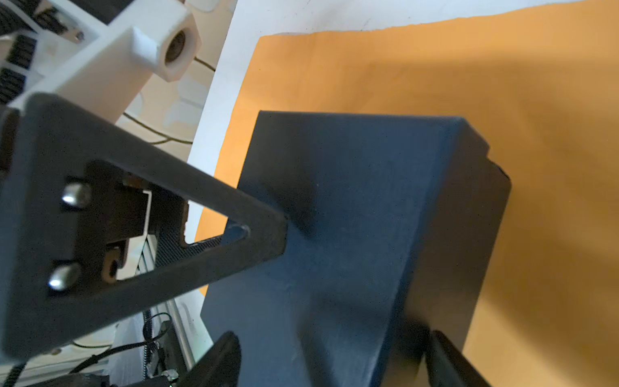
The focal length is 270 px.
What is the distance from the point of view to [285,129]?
0.14 m

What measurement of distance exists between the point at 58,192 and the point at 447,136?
0.12 metres

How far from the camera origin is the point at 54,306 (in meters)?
0.08

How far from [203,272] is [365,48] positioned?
194 millimetres

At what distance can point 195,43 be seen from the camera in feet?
0.49

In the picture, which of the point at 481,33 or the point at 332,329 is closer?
the point at 332,329

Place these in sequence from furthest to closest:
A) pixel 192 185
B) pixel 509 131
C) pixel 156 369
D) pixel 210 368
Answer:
1. pixel 156 369
2. pixel 509 131
3. pixel 192 185
4. pixel 210 368

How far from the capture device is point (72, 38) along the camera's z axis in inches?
5.72

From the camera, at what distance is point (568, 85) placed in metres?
0.12

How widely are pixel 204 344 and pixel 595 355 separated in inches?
14.07

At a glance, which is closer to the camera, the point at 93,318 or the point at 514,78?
the point at 93,318

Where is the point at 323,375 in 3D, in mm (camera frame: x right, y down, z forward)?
(5, 60, 97)

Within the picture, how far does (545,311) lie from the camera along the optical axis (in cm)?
11.2

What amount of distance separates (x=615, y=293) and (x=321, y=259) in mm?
116

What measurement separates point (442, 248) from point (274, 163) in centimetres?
9.1

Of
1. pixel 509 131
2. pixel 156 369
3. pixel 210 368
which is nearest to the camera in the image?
pixel 210 368

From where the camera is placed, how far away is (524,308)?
0.386 feet

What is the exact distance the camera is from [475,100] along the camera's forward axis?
0.475 ft

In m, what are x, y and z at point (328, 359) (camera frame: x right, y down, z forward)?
(0.007, 0.055, 0.097)

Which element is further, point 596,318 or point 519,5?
point 519,5

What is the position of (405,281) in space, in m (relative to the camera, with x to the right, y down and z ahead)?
(0.030, 0.025, 0.082)

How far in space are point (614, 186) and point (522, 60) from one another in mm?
70

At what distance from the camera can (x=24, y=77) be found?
136mm
